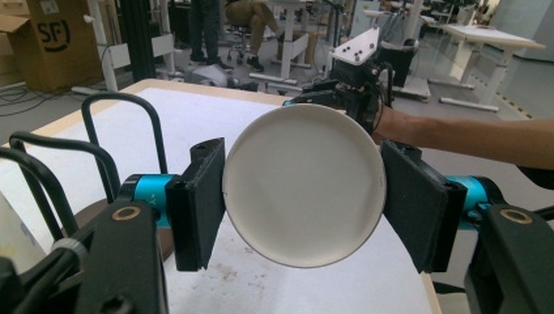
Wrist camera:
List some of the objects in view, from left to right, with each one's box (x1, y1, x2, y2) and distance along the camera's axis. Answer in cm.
- brown cardboard box: [0, 0, 102, 93], 199.2 cm
- white desk: [0, 80, 439, 314], 25.9 cm
- office chair: [227, 25, 250, 65], 324.1 cm
- white desk: [250, 0, 311, 85], 278.8 cm
- brown cardboard box: [277, 30, 318, 64], 329.3 cm
- white desk: [430, 25, 545, 111], 262.4 cm

